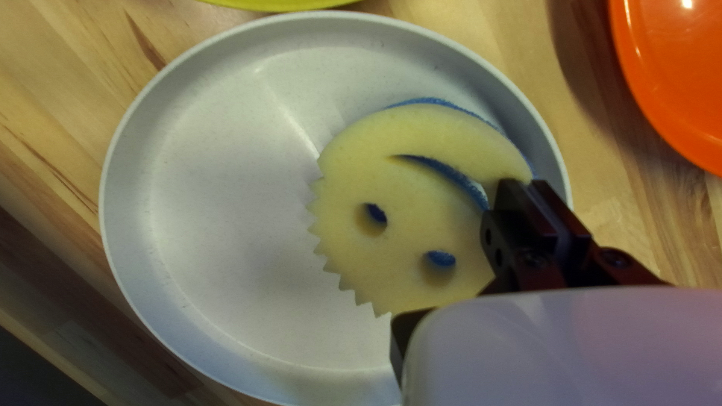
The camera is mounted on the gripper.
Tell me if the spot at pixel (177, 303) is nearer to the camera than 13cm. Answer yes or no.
no

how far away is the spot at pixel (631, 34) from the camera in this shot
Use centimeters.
16.5

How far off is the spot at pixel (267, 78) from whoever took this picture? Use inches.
7.7

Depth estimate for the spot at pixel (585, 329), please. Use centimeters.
7.1

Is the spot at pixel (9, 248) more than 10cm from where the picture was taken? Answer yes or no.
yes

